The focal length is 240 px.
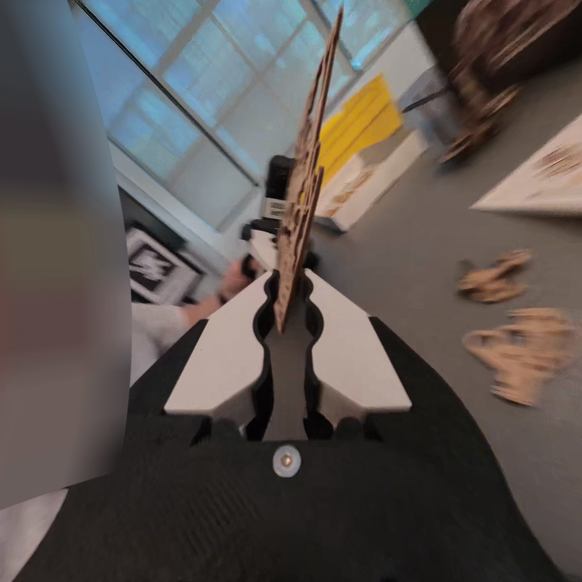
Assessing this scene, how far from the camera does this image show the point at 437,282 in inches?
7.82

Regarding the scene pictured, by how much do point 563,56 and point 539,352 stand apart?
331mm

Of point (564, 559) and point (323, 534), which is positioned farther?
point (564, 559)

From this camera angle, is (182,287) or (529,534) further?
(182,287)

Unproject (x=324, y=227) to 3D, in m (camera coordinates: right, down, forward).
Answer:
(0.065, -0.123, 0.475)

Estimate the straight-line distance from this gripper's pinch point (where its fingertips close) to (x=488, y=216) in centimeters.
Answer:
18.0

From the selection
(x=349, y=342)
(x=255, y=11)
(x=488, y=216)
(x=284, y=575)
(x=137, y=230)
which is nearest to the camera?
(x=284, y=575)

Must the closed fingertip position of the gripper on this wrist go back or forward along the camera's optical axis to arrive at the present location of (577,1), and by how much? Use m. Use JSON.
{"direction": "forward", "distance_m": 0.060}

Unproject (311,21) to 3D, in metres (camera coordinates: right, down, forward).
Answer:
(0.193, -2.579, 2.332)

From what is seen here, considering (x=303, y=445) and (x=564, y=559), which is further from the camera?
(x=564, y=559)

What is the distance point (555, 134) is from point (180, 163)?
3022 millimetres

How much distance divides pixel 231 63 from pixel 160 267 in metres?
2.570

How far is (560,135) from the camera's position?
19.9 centimetres

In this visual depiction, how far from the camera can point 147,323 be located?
423 millimetres

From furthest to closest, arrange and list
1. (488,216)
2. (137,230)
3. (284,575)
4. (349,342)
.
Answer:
(137,230), (488,216), (349,342), (284,575)

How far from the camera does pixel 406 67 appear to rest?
8.199 ft

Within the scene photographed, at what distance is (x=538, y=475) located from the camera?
102 millimetres

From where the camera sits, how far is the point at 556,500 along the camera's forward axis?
95 mm

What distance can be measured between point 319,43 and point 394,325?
130.42 inches

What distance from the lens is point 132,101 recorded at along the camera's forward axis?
7.633 ft

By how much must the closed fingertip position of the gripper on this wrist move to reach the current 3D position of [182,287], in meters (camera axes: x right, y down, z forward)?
(-0.405, -0.001, 0.758)

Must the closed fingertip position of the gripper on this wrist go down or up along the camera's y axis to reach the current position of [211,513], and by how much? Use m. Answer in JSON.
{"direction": "down", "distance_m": 0.053}

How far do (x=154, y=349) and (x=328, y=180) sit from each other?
1.564 feet

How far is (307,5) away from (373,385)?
349.5 centimetres

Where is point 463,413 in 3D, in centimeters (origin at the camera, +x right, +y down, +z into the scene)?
(4.4, 3.2, 6.3)

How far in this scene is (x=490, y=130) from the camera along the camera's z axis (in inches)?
10.10

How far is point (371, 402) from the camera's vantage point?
2.56 inches
